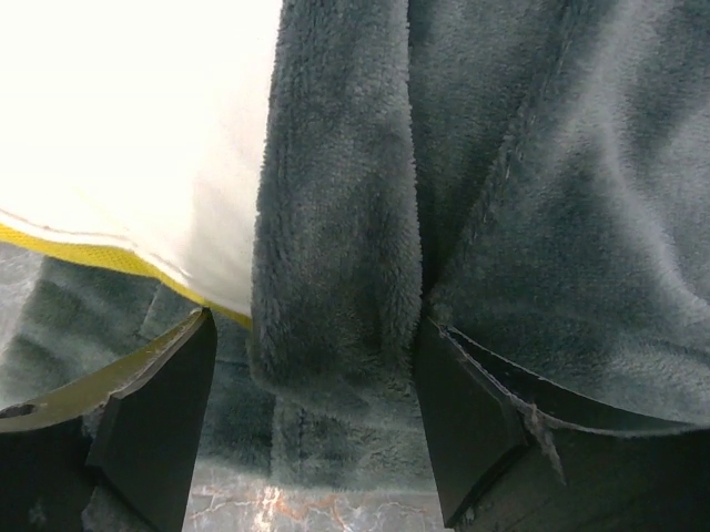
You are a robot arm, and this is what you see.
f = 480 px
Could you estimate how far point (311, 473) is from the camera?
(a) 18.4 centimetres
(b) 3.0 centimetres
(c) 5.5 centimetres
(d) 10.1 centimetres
a
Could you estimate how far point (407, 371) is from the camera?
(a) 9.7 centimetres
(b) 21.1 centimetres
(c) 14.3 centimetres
c
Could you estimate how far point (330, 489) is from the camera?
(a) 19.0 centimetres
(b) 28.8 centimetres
a
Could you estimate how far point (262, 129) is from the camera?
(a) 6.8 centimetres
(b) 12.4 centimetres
b
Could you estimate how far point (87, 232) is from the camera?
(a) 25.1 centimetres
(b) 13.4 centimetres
b
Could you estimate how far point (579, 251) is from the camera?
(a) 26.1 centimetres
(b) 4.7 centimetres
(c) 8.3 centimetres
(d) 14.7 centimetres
d
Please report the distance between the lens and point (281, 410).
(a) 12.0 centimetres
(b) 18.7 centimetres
b
